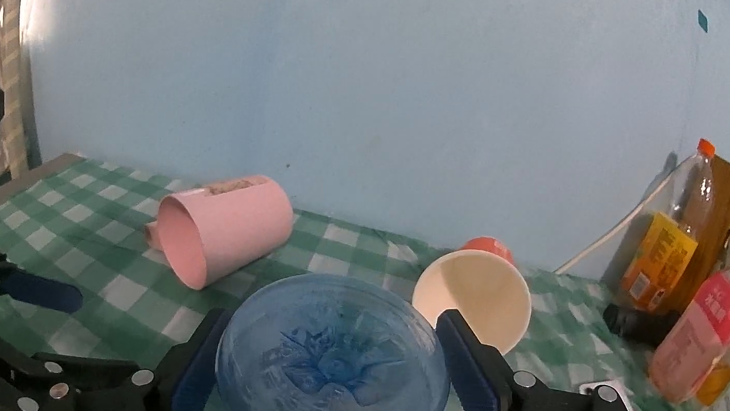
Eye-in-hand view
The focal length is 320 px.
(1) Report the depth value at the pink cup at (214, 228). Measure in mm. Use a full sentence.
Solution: The camera is separated from the pink cup at (214, 228) by 203 millimeters.
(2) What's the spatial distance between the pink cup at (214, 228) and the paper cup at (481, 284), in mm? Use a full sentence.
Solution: The estimated distance from the paper cup at (481, 284) to the pink cup at (214, 228) is 194 millimeters.
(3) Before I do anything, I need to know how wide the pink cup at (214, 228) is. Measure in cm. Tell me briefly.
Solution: The pink cup at (214, 228) is approximately 6.6 centimeters in width.
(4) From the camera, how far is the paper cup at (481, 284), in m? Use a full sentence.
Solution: Seen from the camera, the paper cup at (481, 284) lies at a depth of 0.216 meters.
